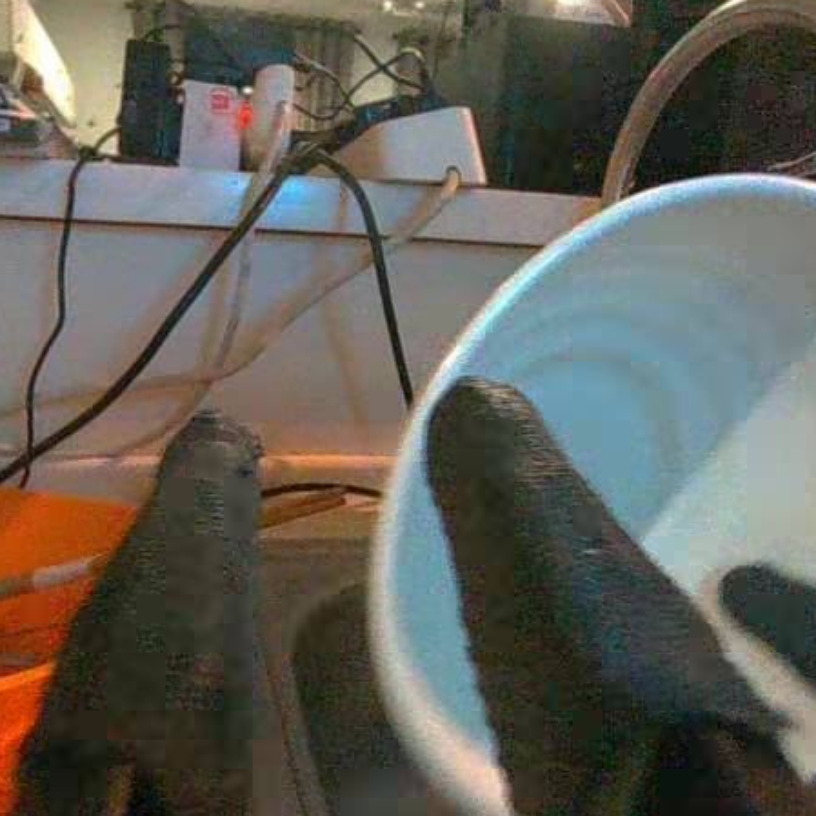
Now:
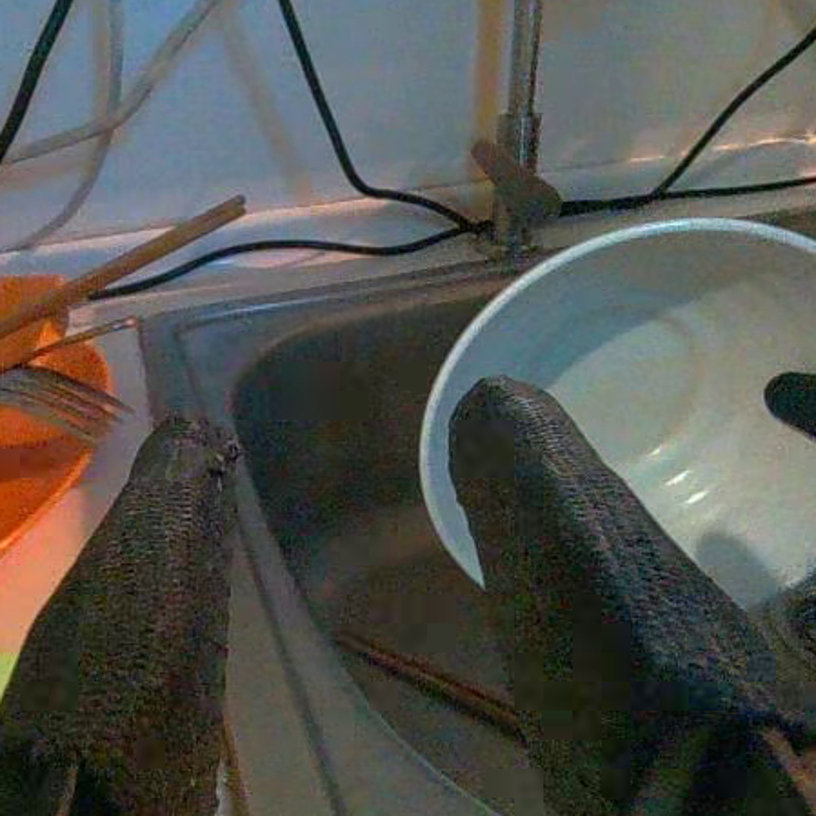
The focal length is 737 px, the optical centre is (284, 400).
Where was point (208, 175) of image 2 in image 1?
[290, 420]
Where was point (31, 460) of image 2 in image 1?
hidden
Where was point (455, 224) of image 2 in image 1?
hidden
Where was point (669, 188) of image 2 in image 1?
hidden
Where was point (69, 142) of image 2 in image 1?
[177, 377]
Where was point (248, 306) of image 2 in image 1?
[310, 549]
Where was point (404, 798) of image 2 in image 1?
out of view
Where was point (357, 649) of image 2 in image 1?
out of view
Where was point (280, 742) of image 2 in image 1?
out of view
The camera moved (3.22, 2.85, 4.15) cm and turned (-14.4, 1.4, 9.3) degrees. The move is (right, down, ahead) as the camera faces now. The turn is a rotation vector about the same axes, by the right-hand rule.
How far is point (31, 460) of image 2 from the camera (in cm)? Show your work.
In image 1: hidden, so can't triangulate
Depth ≈ 29.5 cm
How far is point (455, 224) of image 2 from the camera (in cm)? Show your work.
In image 1: hidden, so can't triangulate
Depth ≈ 51.5 cm
